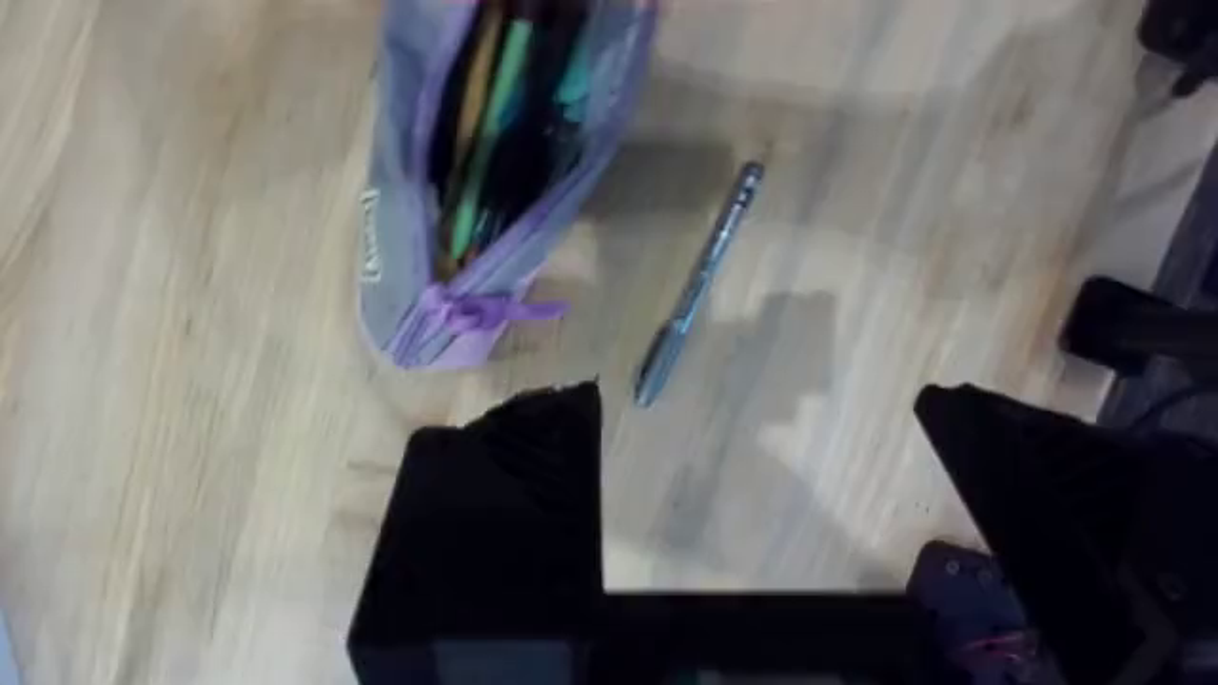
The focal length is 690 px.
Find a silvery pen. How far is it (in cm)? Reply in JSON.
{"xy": [695, 286], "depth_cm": 37.8}
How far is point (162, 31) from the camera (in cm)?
35.1
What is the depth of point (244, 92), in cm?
35.7
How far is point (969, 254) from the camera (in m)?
0.390
